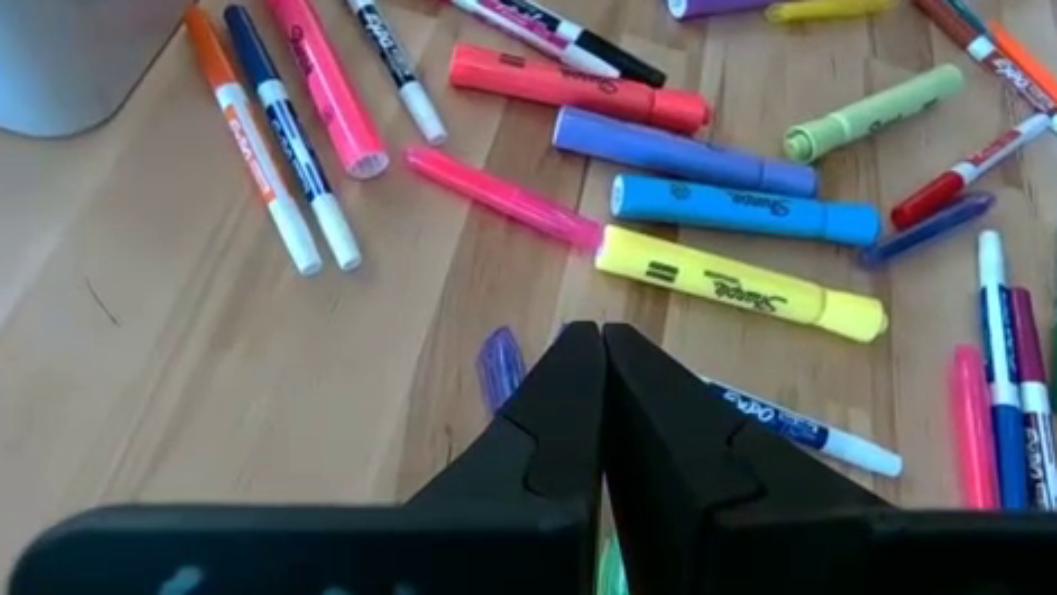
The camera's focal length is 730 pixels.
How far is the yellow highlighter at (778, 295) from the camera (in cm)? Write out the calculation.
Physical size ≈ 11.9 cm
Opposite edges: (603, 247), (886, 326)
Apparent size = √((886 − 603)² + (326 − 247)²) = 294 px
Depth = focal length × physical size / apparent size = 730 × 11.9 / 294 = 29.5 cm
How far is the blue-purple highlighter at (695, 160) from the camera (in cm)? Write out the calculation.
Physical size ≈ 12.0 cm
Opposite edges: (555, 125), (816, 190)
Apparent size = √((816 − 555)² + (190 − 125)²) = 269 px
Depth = focal length × physical size / apparent size = 730 × 12.0 / 269 = 32.6 cm
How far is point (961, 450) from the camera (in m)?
0.283
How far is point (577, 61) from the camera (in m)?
0.345
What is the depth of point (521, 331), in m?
0.276
